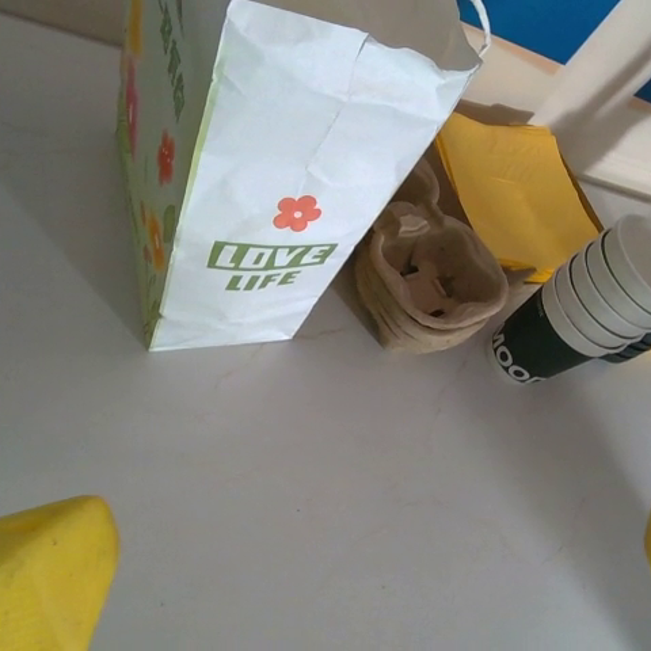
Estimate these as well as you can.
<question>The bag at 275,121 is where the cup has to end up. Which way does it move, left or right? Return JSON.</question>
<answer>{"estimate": "left"}</answer>
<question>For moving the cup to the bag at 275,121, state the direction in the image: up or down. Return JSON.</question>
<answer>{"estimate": "up"}</answer>
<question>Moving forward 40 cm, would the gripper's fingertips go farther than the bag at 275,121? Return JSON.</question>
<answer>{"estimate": true}</answer>
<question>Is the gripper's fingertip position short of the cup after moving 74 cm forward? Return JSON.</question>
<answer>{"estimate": false}</answer>
